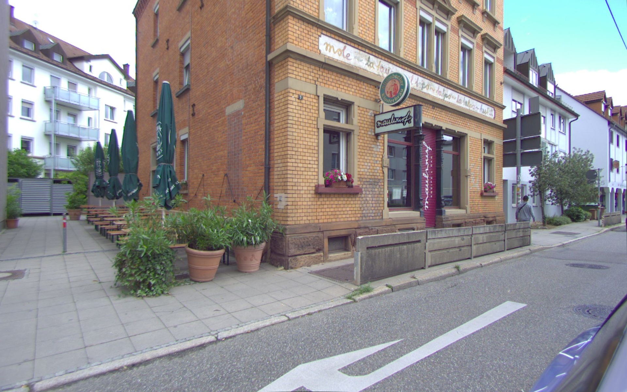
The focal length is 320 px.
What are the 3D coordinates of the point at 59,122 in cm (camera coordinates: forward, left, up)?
(3204, 2463, 668)

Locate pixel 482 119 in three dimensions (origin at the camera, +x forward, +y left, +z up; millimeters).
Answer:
(12280, -6547, 2666)

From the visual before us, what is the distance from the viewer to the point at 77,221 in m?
15.7

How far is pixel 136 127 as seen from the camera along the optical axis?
31.8 ft

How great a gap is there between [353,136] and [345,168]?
78 centimetres

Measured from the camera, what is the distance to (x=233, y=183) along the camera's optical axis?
869 centimetres

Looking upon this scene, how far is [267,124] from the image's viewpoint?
281 inches

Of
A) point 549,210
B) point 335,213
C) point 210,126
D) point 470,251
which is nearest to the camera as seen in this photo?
point 335,213

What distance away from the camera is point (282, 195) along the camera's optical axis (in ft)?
22.4

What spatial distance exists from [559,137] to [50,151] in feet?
147

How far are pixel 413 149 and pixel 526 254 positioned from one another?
438cm

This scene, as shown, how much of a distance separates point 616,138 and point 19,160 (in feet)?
176

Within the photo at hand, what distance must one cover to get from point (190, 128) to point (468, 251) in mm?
9471

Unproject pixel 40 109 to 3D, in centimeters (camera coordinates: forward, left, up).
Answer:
(3024, 2504, 746)

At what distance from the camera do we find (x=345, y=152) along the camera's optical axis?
26.5 ft

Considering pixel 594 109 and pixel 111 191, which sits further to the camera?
pixel 594 109

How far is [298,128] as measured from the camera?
22.5 ft

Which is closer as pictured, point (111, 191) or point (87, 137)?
point (111, 191)

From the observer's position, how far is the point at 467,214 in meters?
11.4

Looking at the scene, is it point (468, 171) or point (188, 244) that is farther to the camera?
point (468, 171)

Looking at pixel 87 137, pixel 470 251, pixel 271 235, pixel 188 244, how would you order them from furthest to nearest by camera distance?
pixel 87 137 > pixel 470 251 > pixel 271 235 > pixel 188 244

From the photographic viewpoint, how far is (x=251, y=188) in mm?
7907

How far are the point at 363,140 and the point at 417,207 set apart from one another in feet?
10.1
